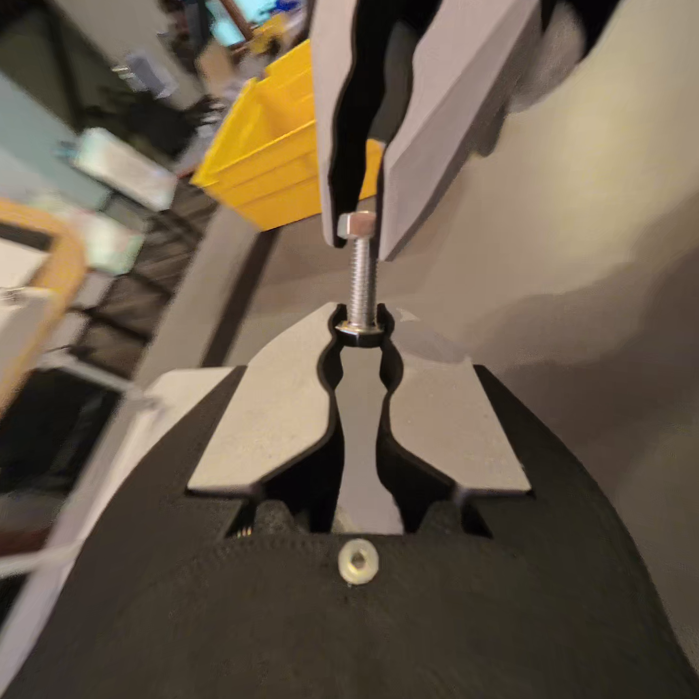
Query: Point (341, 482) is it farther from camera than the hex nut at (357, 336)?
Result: Yes.
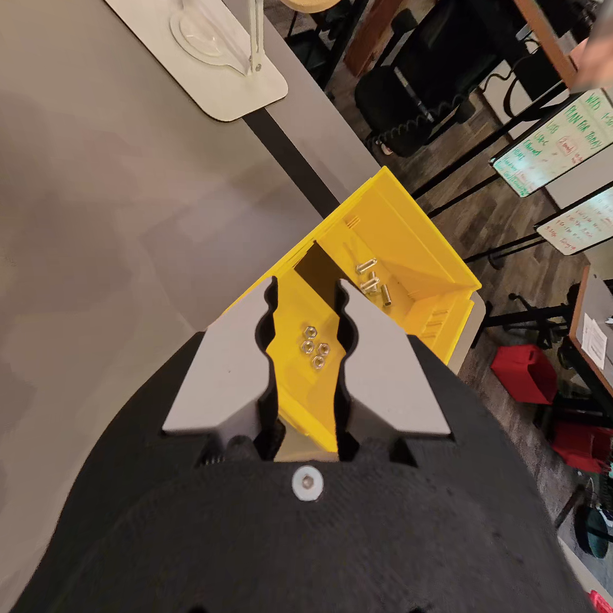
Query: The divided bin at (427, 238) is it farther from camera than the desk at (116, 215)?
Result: Yes.
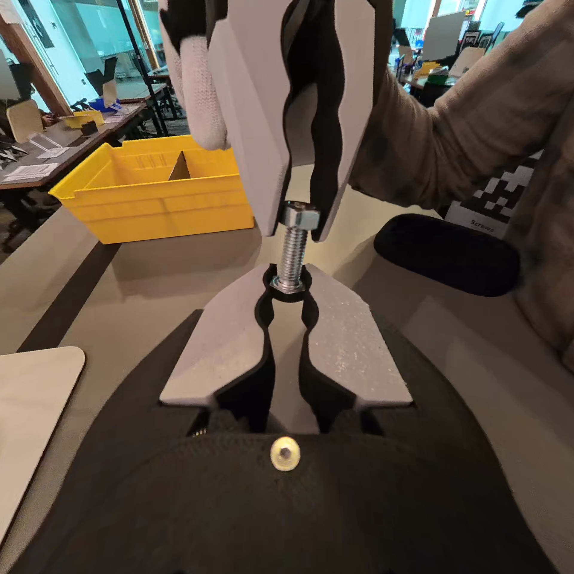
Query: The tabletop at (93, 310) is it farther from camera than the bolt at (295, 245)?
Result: Yes.
